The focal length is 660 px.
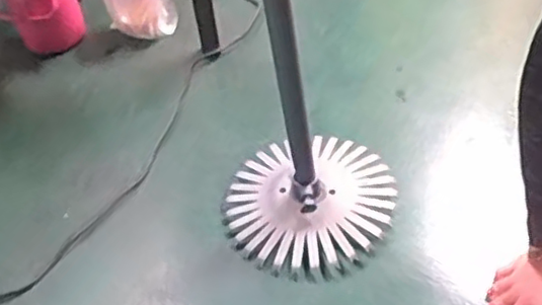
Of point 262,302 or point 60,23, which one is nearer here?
point 262,302

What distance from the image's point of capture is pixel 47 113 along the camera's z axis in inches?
39.77

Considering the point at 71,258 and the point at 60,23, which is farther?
the point at 60,23

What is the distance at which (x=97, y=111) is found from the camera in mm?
1002

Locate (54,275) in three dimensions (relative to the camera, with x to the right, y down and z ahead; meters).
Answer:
(-0.256, 0.145, 0.764)

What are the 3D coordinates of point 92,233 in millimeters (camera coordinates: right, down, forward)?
(-221, 100, 803)

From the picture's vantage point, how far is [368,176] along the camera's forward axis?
32.03 inches

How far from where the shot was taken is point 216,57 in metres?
1.057

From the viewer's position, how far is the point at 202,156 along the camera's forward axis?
91.1cm

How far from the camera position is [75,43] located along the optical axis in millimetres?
1140

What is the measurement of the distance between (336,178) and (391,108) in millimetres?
195

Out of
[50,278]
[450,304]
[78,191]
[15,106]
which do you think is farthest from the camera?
[15,106]

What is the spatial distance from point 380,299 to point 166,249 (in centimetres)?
26.6

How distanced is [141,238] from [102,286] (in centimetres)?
8.0

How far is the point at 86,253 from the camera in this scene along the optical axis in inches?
30.85

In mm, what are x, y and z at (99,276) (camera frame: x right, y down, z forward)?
(-201, 145, 762)

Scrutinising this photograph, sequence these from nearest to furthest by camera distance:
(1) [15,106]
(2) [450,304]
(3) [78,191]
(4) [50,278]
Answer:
(2) [450,304], (4) [50,278], (3) [78,191], (1) [15,106]

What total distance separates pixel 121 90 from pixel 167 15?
18.8 cm

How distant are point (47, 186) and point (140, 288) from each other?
216 millimetres

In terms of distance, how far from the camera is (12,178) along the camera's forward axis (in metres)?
0.881

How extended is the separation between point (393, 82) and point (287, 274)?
393mm

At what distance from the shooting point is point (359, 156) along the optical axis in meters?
0.840

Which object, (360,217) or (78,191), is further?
(78,191)
